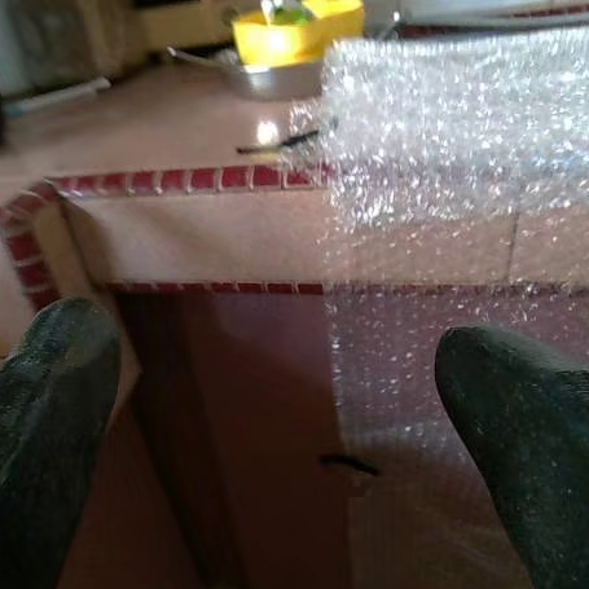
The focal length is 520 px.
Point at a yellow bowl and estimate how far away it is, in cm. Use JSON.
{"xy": [271, 45], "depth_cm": 40.7}
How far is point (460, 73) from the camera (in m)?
0.32
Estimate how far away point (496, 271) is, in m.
0.29
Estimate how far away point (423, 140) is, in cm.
27.3
